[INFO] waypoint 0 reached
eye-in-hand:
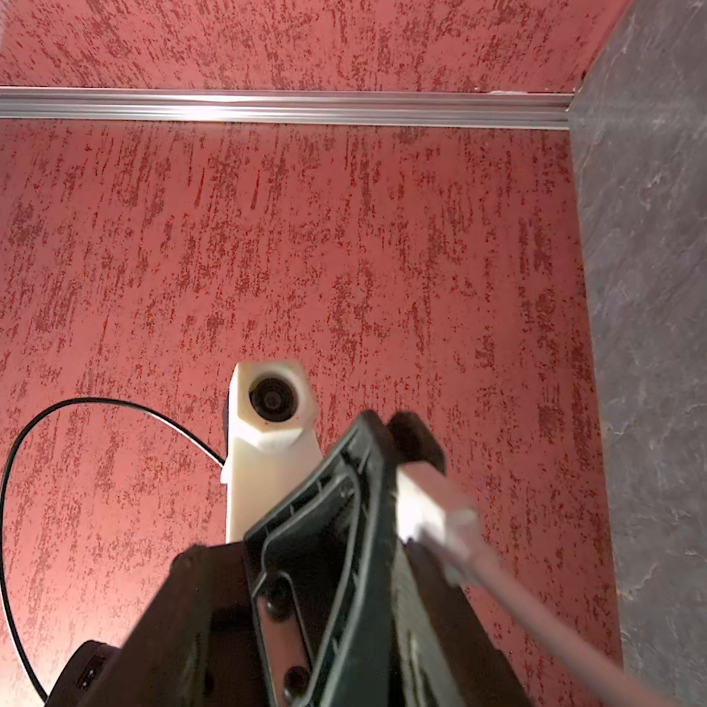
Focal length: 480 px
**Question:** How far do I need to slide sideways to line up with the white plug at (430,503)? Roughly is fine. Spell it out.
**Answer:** right by one inch

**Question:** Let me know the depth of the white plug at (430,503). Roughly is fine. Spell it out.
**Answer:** four inches

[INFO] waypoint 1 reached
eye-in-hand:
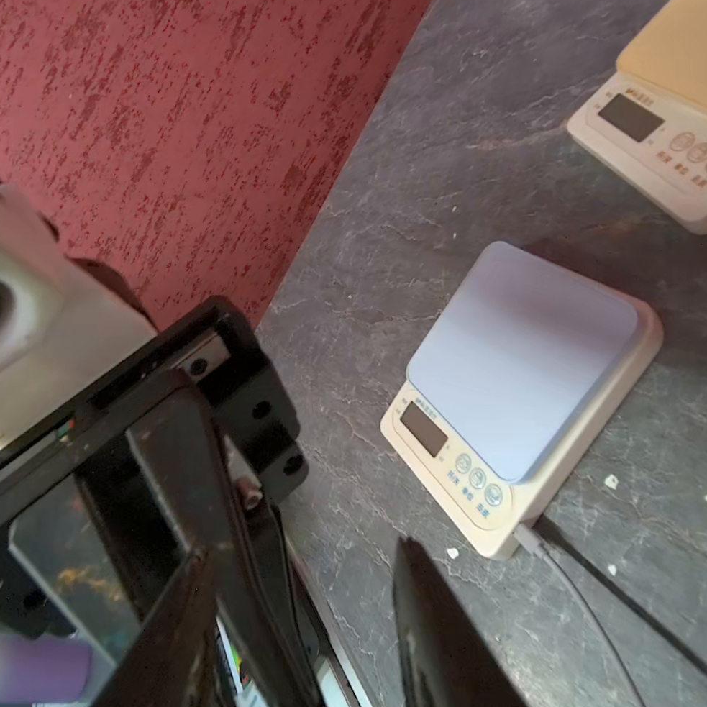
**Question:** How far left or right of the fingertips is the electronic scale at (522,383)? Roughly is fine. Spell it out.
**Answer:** right by six inches

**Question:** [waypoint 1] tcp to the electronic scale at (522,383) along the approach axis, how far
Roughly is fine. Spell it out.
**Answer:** eight inches

